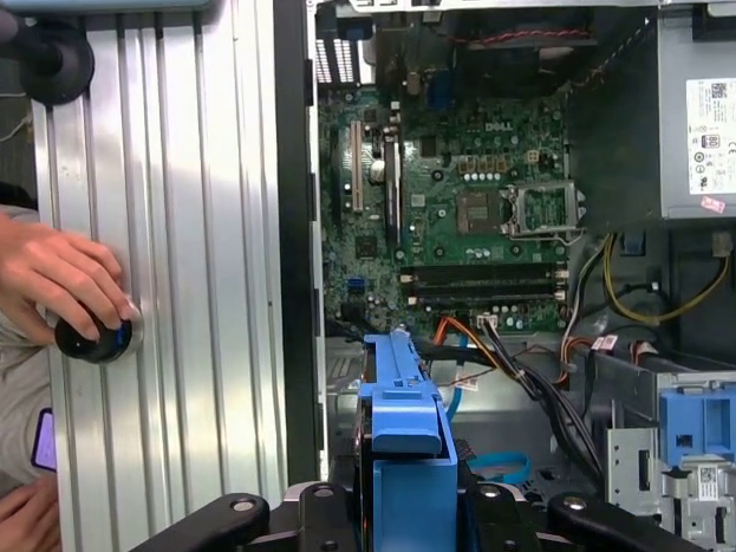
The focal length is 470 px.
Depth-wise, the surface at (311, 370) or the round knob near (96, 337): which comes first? the surface at (311, 370)
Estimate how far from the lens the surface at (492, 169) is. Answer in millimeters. 456 millimeters
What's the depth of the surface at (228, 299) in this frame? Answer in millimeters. 483 millimeters
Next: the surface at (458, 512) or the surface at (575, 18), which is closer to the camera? the surface at (458, 512)
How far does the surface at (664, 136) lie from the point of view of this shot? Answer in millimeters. 316 millimeters
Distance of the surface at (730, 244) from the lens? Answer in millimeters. 366 millimeters
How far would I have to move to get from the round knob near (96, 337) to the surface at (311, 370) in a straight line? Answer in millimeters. 243 millimeters
